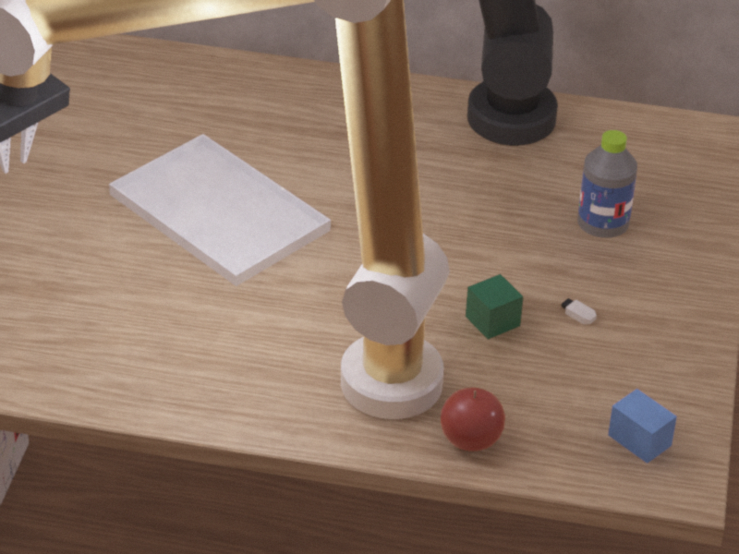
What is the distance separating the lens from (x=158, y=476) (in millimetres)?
3358

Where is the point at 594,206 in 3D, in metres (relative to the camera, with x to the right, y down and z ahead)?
(0.279, -0.088, 2.459)

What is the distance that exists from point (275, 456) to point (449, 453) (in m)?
0.192

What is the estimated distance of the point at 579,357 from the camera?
7.600 feet

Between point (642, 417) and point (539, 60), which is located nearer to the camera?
point (642, 417)

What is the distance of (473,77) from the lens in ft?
9.601

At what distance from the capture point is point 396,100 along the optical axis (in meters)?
1.992

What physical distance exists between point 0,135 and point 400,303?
48.4 cm

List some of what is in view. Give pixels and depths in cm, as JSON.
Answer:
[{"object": "tray", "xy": [220, 209], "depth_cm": 250.3}, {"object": "cube", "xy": [493, 306], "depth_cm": 231.0}]

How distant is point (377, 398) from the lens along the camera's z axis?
2.210 metres

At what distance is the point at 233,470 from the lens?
3374mm

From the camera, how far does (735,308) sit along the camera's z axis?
7.840ft

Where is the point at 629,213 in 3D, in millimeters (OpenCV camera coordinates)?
(325, -79, 2481)

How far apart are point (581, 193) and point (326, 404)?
1.513ft

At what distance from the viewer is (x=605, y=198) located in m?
2.444

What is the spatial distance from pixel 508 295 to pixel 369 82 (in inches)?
17.49

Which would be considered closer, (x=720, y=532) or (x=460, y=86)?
(x=720, y=532)

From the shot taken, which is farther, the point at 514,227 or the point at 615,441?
the point at 514,227
